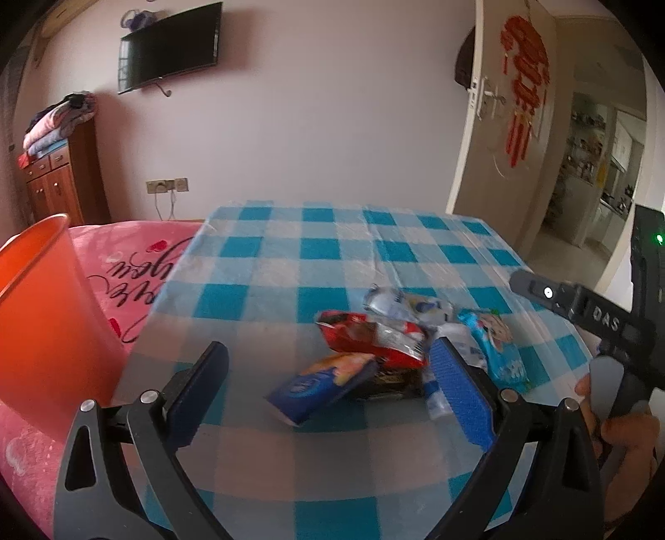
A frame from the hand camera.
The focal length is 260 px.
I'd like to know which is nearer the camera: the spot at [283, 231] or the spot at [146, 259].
The spot at [283, 231]
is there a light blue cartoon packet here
Yes
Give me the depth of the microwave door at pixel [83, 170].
Microwave door not visible
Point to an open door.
[503, 137]
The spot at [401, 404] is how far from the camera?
18.6 cm
